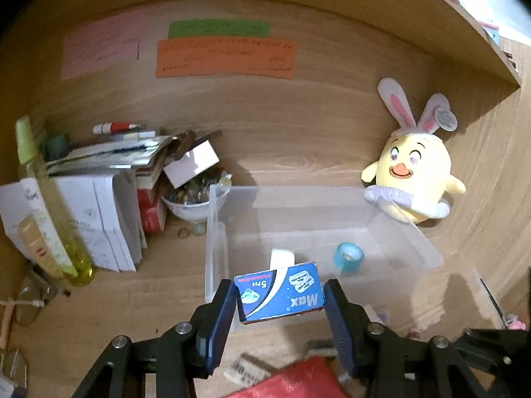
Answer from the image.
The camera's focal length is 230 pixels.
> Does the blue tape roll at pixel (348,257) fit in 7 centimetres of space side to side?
yes
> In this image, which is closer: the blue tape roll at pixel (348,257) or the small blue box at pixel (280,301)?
the small blue box
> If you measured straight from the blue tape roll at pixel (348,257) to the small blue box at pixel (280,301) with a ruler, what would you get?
20.2 centimetres
